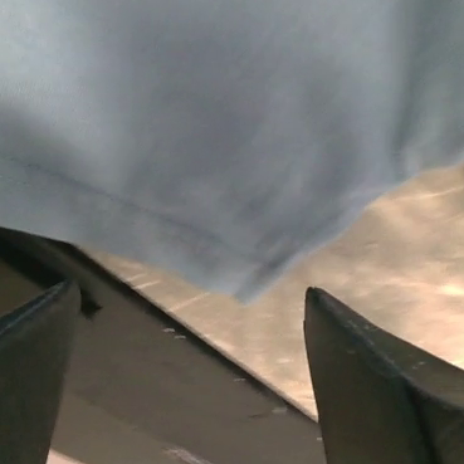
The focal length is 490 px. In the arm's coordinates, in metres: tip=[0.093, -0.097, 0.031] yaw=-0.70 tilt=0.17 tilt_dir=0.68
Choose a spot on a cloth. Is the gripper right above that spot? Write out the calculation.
Cloth: pixel (190, 104)
Spot straight below the gripper: (190, 232)
Error right in the image ≈ 0.001 m
Error up in the image ≈ 0.048 m
Image right, in the arm's axes = (cos(yaw), sin(yaw)) = (cos(-0.70), sin(-0.70)) = (0.765, -0.644)
Image up, in the arm's axes = (-sin(yaw), cos(yaw)) = (0.644, 0.765)
Move = error right × image right + error up × image up = 0.001 × (0.765, -0.644) + 0.048 × (0.644, 0.765) = (0.032, 0.036) m
New position = tip + move = (0.093, -0.097) + (0.032, 0.036) = (0.125, -0.061) m
Length of the move = √(0.032² + 0.036²) = 0.048 m
Lined up (within 0.02 m)? 0.048 ≥ 0.02, so no
